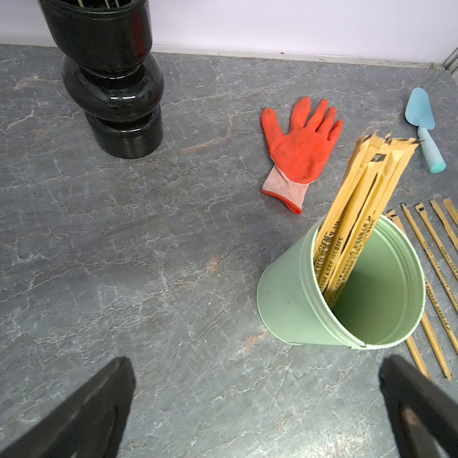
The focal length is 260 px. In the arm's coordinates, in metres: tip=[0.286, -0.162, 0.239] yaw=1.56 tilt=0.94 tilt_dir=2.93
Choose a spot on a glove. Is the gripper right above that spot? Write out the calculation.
Glove: pixel (300, 150)
Where the gripper would land: (201, 361)
Error right in the image ≈ 0.137 m
Error up in the image ≈ 0.290 m
Image right, in the arm's axes = (cos(yaw), sin(yaw)) = (cos(1.56), sin(1.56)) = (0.011, 1.000)
Image up, in the arm's axes = (-sin(yaw), cos(yaw)) = (-1.000, 0.011)
Move = error right * image right + error up * image up = 0.137 * (0.011, 1.000) + 0.290 * (-1.000, 0.011) = (-0.288, 0.140) m
Goal = tip + move = (0.286, -0.162) + (-0.288, 0.140) = (-0.002, -0.022) m
Length of the move = sqrt((-0.288)^2 + 0.140^2) = 0.320 m
Lined up (within 0.02 m)? 0.320 >= 0.02, so no
